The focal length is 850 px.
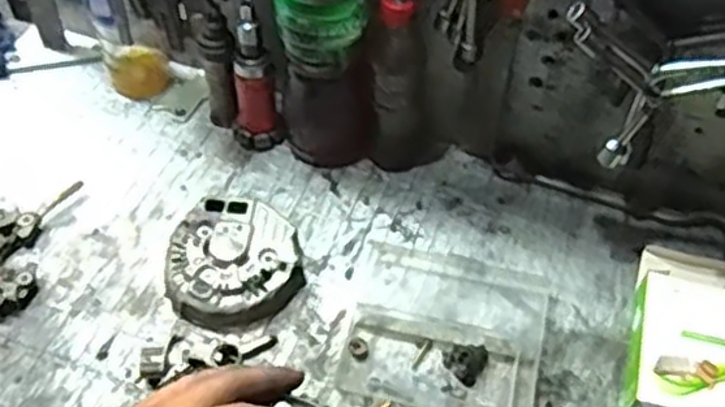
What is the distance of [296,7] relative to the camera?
68.6cm

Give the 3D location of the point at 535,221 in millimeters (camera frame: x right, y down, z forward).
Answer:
(164, 17, 791)

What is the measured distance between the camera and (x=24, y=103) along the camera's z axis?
0.880 metres

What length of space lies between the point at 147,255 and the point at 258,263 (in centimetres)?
11.1

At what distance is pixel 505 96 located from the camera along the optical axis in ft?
2.570

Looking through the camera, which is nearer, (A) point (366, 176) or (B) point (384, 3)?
(B) point (384, 3)

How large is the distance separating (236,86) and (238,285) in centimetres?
20.0

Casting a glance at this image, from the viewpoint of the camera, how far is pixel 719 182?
748mm

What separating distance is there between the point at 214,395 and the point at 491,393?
0.263m

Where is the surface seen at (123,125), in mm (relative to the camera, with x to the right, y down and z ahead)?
(-236, -77, 863)

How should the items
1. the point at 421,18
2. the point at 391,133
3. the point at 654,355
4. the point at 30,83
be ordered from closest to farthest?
the point at 654,355 < the point at 421,18 < the point at 391,133 < the point at 30,83

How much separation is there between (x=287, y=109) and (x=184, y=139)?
12.2 cm

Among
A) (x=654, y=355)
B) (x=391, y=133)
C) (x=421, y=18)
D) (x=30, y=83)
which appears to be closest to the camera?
(x=654, y=355)

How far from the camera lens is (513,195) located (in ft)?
2.660

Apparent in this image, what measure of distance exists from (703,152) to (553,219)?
0.149m

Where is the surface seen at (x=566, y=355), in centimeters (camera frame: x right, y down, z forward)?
(17.3, 12.9, 70.5)

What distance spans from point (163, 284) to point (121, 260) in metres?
0.046

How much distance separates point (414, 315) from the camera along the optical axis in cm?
72.3

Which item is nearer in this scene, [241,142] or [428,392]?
[428,392]

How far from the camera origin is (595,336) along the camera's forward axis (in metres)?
0.718

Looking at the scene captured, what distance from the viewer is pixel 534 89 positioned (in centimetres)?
76.0

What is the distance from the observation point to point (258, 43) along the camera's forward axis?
77.3 cm

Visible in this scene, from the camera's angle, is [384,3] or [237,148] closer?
[384,3]
